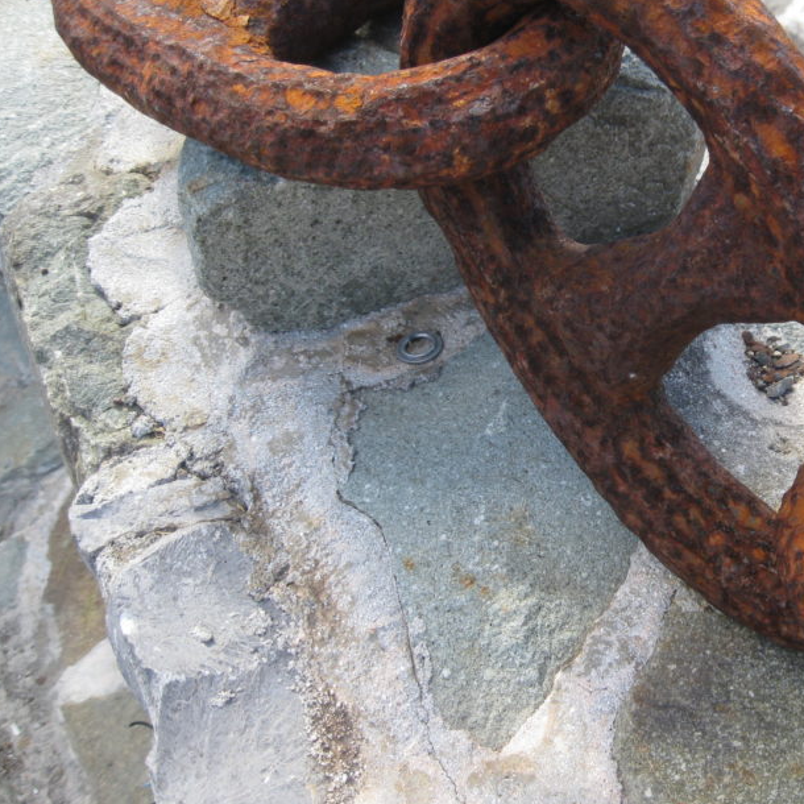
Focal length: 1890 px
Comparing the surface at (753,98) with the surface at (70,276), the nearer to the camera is the surface at (753,98).
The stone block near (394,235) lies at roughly 1.24 meters from the camera.
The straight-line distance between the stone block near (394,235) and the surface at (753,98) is 0.36 meters.
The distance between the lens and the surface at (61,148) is 1.37 meters.
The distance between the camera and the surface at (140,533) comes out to 1.17 meters.
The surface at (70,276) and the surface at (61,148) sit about 0.12 meters from each other.
